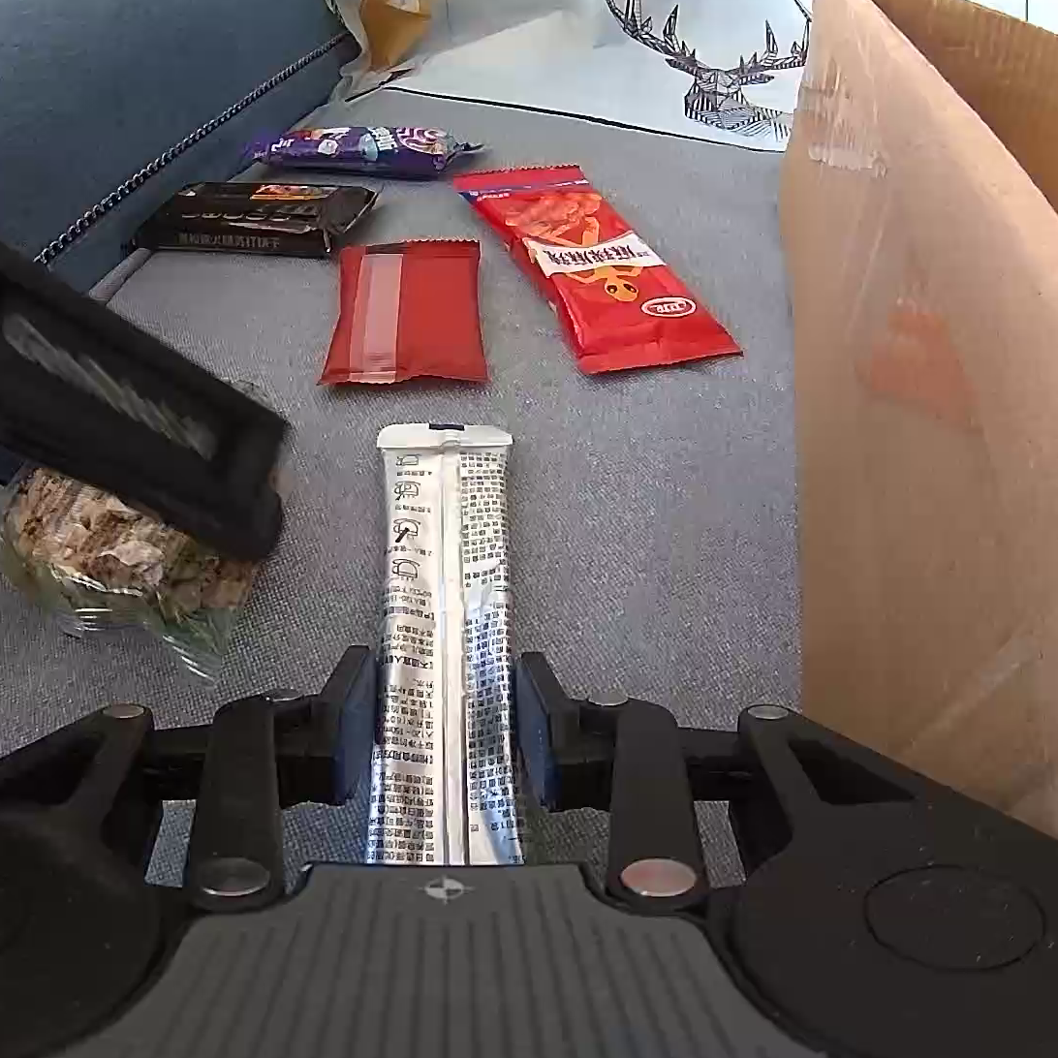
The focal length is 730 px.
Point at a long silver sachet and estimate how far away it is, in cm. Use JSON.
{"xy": [450, 614], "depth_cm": 15.7}
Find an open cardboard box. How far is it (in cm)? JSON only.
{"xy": [968, 391], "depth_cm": 9.3}
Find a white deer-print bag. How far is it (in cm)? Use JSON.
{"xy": [697, 23], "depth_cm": 43.4}
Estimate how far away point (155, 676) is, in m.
0.18
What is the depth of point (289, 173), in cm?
35.1
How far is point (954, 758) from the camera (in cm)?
8.1
